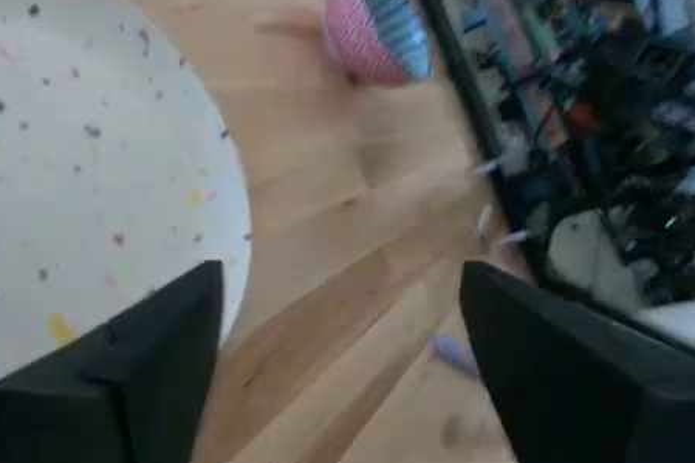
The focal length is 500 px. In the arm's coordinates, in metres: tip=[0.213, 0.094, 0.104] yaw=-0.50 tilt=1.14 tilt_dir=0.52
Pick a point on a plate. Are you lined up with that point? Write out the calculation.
Plate: pixel (27, 178)
Going straight down, the gripper lands at: (69, 371)
Gap right in the picture ≈ -0.035 m
Gap up in the picture ≈ 0.066 m
Picture right, in the arm's axes = (cos(yaw), sin(yaw)) = (cos(-0.50), sin(-0.50)) = (0.878, -0.479)
Picture up, in the arm's axes = (-sin(yaw), cos(yaw)) = (0.479, 0.878)
Move = gap right × picture right + gap up × picture up = -0.035 × (0.878, -0.479) + 0.066 × (0.479, 0.878) = (0.001, 0.075) m
New position = tip + move = (0.213, 0.094) + (0.001, 0.075) = (0.214, 0.169) m
Distance to move = √(0.001² + 0.075²) = 0.075 m
Lined up (within 0.02 m)? 0.075 ≥ 0.02, so no
